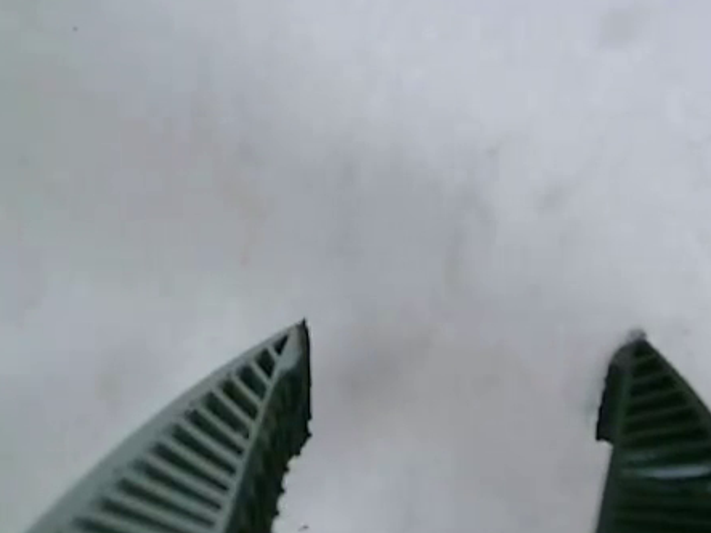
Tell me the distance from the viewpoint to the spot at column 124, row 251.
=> 156 millimetres.
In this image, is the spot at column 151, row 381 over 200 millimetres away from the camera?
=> No.
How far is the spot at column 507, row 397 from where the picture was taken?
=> 161 millimetres.
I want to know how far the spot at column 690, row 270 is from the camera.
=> 158 millimetres.
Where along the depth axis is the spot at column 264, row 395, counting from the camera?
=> 110 millimetres.
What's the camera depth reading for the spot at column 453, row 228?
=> 157 millimetres.
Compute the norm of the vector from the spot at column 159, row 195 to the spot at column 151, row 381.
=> 41 millimetres.
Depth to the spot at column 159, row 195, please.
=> 155 millimetres.
